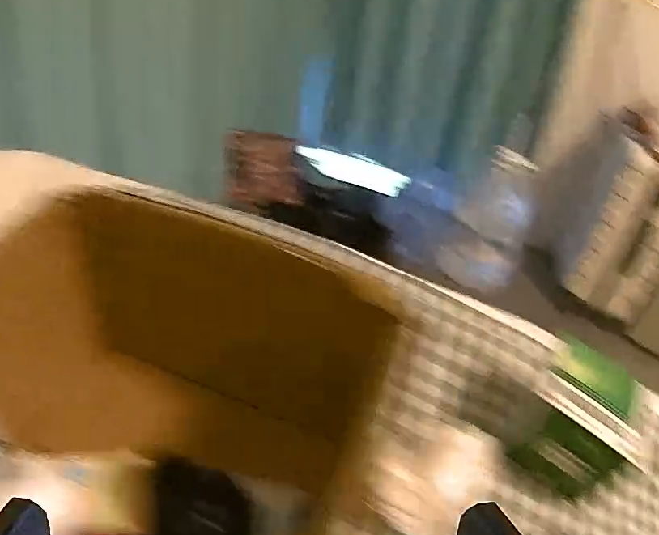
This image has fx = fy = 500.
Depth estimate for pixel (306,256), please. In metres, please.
0.246

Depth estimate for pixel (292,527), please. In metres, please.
0.258

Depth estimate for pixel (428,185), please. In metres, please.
1.640

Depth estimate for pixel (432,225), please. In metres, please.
1.554

